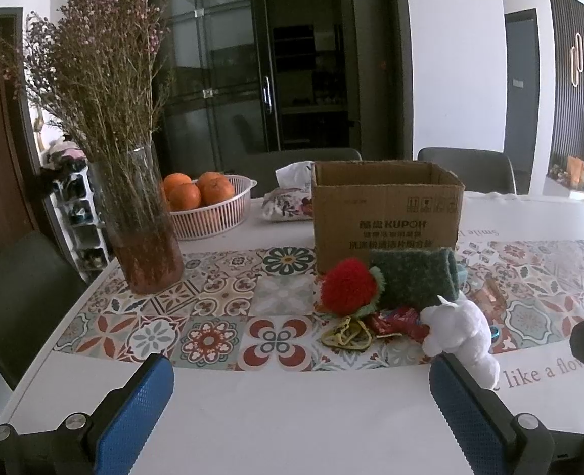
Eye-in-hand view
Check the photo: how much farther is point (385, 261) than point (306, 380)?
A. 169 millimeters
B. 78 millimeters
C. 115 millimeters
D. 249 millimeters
B
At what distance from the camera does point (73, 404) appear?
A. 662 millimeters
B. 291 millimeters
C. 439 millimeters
B
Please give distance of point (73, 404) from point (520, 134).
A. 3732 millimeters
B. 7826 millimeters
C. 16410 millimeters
A
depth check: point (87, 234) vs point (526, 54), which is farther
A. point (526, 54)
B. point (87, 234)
A
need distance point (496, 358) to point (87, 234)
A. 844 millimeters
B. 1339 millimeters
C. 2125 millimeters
C
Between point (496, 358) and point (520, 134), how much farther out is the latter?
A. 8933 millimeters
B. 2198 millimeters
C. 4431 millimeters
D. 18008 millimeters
B
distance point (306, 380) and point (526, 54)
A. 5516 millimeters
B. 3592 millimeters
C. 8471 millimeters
B
